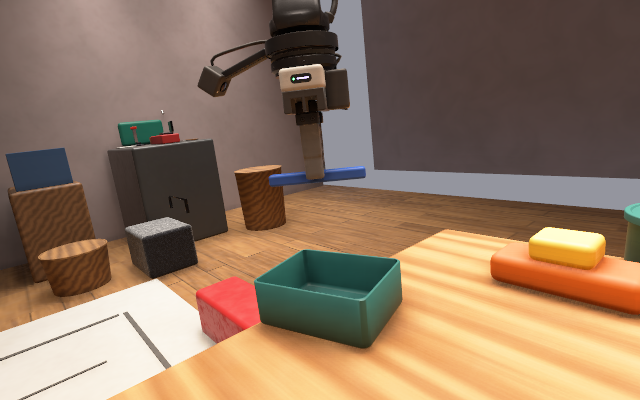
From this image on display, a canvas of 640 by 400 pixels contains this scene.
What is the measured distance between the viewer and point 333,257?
0.442m

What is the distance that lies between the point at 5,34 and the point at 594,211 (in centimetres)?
401.7

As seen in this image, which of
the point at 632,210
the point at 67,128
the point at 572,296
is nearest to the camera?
the point at 572,296

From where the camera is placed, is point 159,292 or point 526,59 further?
point 526,59

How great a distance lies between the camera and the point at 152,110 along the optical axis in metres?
3.065

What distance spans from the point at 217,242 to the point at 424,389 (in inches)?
96.67

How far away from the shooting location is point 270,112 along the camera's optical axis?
3.814 meters

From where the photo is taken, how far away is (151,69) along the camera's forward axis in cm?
303.2

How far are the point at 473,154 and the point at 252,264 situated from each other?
298.1cm

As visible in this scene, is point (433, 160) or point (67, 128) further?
point (433, 160)

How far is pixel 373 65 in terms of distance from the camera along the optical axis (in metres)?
4.797

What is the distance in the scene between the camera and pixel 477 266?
47.4 cm

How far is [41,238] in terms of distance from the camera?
216.1 cm

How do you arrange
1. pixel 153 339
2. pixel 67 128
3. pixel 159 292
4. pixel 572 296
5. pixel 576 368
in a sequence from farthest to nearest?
pixel 67 128 > pixel 159 292 > pixel 153 339 > pixel 572 296 > pixel 576 368

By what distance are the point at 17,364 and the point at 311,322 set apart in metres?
1.521

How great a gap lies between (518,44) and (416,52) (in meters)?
1.138

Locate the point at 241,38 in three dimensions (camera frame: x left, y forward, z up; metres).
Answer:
(0.756, 3.530, 1.556)

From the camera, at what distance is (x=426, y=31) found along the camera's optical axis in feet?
13.589

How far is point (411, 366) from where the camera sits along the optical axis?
0.303 meters

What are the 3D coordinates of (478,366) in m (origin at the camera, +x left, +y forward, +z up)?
(-0.127, 0.294, -0.134)

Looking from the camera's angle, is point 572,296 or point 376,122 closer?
point 572,296

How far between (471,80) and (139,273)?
360.4 centimetres

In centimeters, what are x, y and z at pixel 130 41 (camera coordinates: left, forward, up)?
(150.7, 291.4, 126.0)
